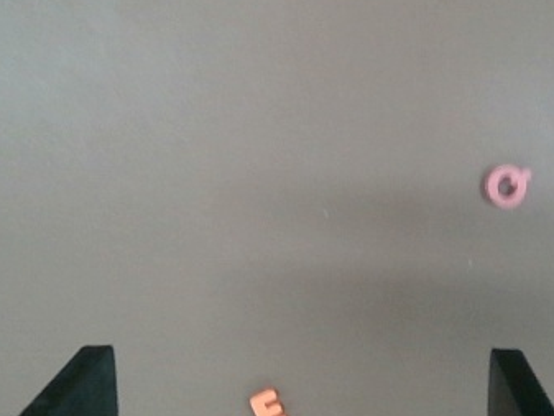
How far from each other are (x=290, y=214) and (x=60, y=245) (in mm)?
176

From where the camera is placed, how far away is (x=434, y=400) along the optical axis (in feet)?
1.742

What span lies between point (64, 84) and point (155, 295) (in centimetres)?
17.5

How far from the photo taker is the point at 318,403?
1.732 ft

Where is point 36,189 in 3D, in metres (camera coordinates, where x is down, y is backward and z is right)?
(-0.015, -0.501, -0.180)

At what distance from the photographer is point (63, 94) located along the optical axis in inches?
19.42

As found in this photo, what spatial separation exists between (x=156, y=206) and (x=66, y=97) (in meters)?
0.106

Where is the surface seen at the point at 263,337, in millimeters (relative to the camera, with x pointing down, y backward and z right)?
(102, -520, -9)

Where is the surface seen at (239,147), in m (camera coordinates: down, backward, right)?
(-0.048, -0.502, -0.029)

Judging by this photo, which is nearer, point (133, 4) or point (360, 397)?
point (133, 4)

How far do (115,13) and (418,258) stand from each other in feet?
1.003

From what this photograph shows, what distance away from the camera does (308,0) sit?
49.1 centimetres

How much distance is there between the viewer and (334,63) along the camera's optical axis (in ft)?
1.631

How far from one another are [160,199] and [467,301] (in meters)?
0.261

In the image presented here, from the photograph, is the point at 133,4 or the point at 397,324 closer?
the point at 133,4

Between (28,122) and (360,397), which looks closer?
(28,122)

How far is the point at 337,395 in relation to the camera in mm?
528

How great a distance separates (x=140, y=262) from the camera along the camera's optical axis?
0.510 meters

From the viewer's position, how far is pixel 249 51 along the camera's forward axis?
494 mm

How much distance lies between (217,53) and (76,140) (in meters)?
0.126

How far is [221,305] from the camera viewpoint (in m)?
0.516
